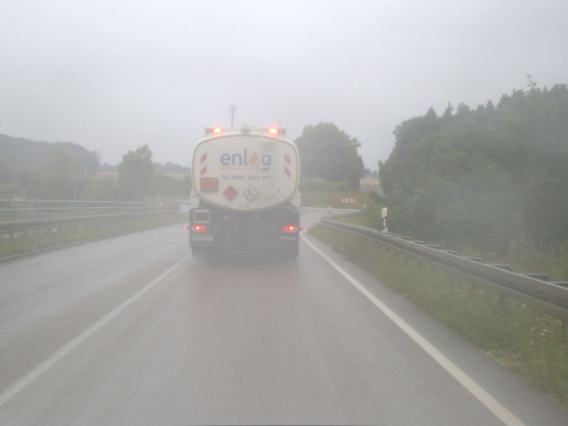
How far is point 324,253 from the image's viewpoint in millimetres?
26136

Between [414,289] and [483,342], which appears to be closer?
[483,342]

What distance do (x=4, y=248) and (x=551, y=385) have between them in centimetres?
1943

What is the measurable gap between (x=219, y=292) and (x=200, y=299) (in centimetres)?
43

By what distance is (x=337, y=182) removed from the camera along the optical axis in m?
26.3

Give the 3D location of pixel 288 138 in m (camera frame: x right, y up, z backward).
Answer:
(0.09, 1.60, -26.40)

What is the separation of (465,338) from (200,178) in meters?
14.2

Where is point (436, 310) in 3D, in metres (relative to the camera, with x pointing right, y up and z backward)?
(2.02, -1.29, -16.14)

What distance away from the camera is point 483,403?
902 centimetres

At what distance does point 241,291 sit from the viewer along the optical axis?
26.3 m

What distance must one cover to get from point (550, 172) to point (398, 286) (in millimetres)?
13653

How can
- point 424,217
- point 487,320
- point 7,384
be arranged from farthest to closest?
point 424,217
point 487,320
point 7,384

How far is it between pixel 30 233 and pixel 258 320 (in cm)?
1091

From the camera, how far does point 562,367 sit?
10754 mm

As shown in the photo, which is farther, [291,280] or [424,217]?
[424,217]

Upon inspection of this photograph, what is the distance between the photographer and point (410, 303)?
1753 cm

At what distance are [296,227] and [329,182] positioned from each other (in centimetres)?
119

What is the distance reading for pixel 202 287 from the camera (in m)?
26.2

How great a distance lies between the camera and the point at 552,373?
32.7 feet

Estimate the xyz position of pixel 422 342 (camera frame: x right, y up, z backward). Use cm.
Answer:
(144, -134, -1269)

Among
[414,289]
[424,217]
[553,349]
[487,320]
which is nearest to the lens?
[553,349]

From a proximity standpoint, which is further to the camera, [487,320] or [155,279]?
[155,279]

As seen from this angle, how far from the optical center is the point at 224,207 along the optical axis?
26249 mm
